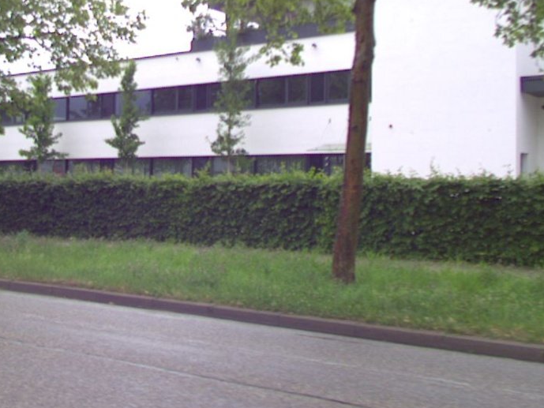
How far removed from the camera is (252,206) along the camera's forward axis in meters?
17.5

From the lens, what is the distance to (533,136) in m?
28.5

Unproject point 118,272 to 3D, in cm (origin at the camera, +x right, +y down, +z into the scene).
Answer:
(-249, 109, 1255)

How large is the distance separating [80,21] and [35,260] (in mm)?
7555

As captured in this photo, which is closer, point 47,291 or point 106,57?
point 47,291

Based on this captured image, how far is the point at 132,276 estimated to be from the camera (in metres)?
12.1

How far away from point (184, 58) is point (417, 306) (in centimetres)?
2844

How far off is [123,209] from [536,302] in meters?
11.3

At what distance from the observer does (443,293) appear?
10453mm

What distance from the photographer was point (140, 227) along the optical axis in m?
19.2

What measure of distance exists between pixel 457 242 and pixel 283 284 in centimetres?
526

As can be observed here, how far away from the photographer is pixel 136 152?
36262mm

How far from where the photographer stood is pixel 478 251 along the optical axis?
600 inches

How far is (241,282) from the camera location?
37.8ft

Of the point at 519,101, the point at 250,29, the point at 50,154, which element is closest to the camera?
the point at 519,101

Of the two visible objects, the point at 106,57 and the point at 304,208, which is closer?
the point at 304,208

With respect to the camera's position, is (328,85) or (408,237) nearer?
(408,237)

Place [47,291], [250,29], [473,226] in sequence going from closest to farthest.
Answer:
[47,291] < [473,226] < [250,29]

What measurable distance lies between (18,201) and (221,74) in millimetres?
16250

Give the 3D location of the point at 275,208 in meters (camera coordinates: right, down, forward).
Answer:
(0.03, 0.09, 17.31)

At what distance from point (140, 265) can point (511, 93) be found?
17.4 meters

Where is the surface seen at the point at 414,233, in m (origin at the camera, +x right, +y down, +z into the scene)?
(2.59, 0.52, 15.75)

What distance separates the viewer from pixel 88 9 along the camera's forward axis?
18.9 m
